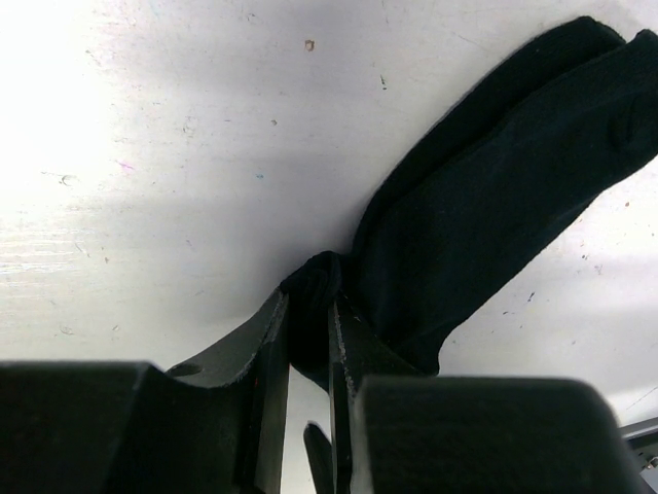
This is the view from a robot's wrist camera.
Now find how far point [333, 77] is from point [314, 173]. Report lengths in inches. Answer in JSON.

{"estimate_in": 1.2}

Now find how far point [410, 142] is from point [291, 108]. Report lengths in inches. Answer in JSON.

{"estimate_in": 1.7}

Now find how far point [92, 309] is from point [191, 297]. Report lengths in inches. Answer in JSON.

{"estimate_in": 1.2}

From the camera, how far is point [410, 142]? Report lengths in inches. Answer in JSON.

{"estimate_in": 5.3}

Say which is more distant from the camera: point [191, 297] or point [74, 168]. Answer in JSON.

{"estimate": "point [191, 297]"}

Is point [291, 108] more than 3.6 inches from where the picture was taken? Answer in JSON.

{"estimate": true}

